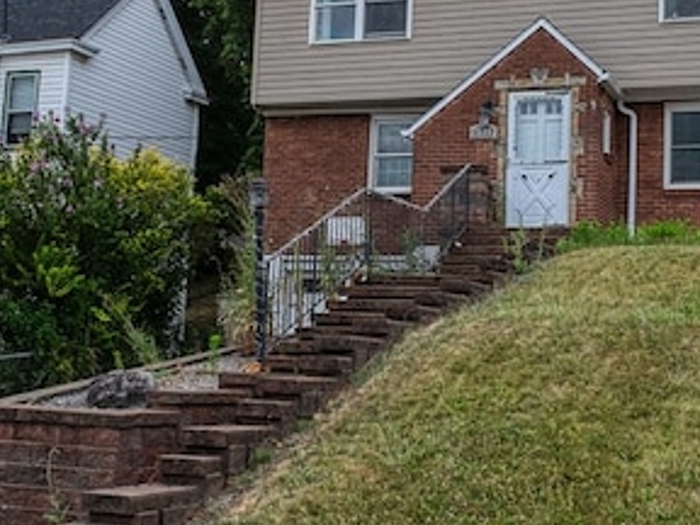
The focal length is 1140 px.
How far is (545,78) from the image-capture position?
16442 mm

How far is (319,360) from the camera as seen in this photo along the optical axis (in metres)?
8.91

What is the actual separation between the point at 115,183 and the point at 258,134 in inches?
582

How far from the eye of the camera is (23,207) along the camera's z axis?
15.3 metres

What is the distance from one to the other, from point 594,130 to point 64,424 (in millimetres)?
10601

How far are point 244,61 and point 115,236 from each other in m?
14.9

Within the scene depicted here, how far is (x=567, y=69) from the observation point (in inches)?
644

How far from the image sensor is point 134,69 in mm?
26634

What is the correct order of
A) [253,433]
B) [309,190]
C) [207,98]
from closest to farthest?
[253,433], [309,190], [207,98]

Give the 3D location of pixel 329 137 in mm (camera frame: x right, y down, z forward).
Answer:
(-341, -2142, 19632)

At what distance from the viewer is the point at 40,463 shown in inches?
305

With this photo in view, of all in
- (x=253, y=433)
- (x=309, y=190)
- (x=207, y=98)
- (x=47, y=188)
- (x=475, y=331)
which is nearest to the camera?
(x=253, y=433)

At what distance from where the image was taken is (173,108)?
28798 millimetres

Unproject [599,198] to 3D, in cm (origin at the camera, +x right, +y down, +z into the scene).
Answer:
(362, -94, 1637)

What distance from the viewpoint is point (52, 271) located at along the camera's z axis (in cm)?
1512

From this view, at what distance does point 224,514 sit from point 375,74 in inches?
511

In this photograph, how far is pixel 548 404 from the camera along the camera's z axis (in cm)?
761

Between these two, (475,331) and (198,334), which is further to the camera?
(198,334)

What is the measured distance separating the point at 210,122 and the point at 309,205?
15.1 meters

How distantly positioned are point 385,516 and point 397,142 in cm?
1340

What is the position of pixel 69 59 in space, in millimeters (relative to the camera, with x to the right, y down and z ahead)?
(-5736, -4186, 24103)

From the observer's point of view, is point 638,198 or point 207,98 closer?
point 638,198

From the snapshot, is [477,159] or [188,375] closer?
[188,375]
